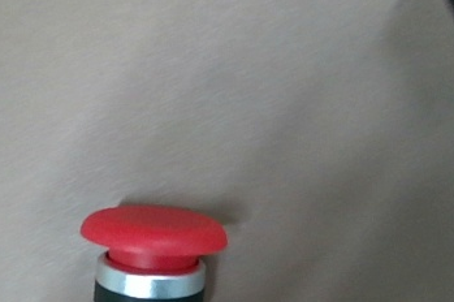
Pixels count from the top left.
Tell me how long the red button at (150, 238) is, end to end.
4 centimeters
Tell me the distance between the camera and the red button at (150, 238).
12 centimeters
